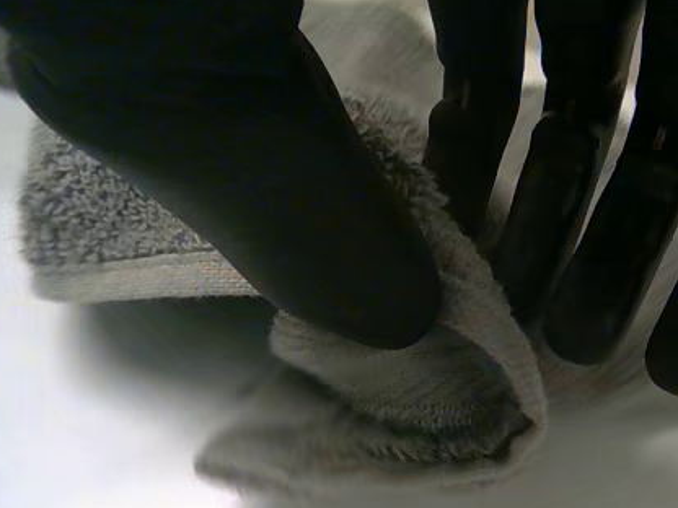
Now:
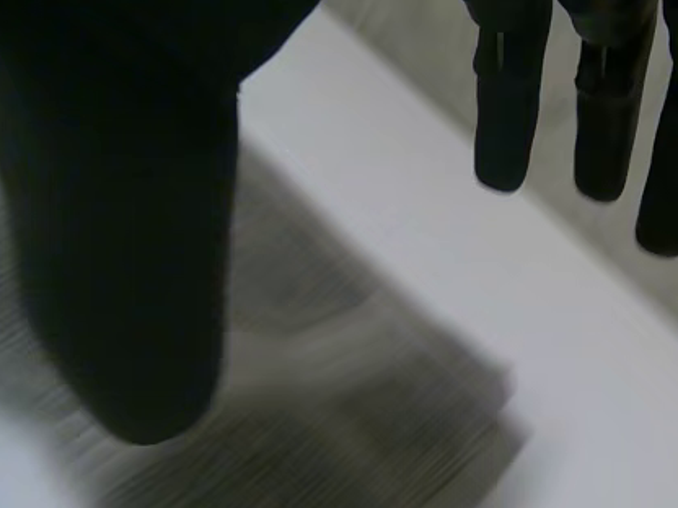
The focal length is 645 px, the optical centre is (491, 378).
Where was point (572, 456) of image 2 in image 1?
out of view
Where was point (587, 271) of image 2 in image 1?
out of view
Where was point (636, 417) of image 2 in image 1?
out of view
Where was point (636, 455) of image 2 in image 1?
out of view
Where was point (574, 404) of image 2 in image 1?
out of view
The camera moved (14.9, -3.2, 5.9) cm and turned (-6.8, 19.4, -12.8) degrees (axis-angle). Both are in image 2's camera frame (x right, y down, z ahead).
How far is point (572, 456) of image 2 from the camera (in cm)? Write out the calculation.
In image 1: out of view, so can't triangulate
Depth ~ 35.5 cm
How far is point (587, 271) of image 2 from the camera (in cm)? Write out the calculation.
In image 1: out of view, so can't triangulate
Depth ~ 57.9 cm
